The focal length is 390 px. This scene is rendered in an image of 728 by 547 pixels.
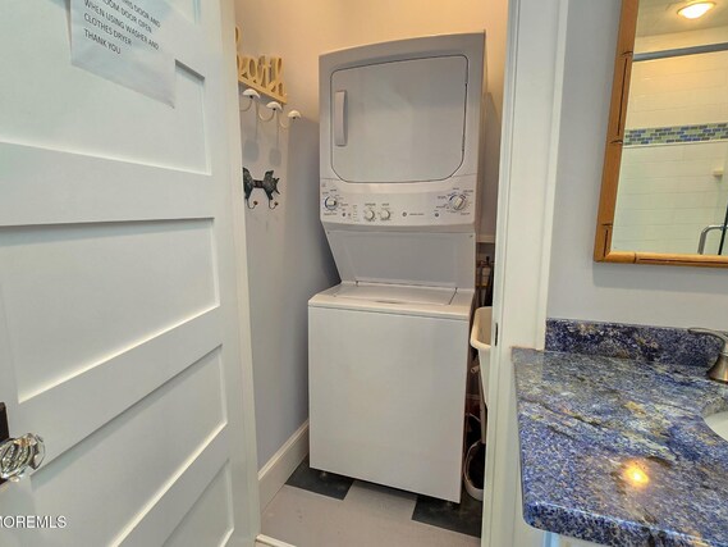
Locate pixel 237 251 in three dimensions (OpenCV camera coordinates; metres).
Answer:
(-0.40, -0.07, 1.22)

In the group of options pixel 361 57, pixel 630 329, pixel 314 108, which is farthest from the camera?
pixel 314 108

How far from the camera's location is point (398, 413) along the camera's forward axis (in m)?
1.75

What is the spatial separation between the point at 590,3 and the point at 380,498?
198 cm

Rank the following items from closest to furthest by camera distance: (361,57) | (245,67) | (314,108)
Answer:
(245,67)
(361,57)
(314,108)

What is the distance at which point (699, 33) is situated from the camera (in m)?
0.91

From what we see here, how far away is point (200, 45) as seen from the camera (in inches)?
38.1

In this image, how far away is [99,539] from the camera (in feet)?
2.40

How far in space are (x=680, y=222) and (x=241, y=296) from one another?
1202mm

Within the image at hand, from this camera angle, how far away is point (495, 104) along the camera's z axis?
219 centimetres

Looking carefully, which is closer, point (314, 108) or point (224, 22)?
point (224, 22)

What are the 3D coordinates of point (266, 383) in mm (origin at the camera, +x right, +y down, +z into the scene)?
(-443, 498, 1763)

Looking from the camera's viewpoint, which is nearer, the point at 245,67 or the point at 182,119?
the point at 182,119

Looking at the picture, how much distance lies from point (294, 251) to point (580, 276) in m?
1.29

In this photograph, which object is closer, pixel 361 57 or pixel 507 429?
pixel 507 429

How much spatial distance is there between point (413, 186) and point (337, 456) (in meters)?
1.32

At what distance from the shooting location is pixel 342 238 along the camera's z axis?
6.46 feet

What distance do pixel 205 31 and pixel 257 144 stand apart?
1.94ft

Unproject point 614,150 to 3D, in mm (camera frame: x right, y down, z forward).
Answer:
(585, -288, 948)

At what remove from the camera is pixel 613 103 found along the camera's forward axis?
93cm

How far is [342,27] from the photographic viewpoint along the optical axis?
2.22 metres

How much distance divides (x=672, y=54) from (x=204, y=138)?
1131 mm

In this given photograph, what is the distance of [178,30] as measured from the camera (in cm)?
88
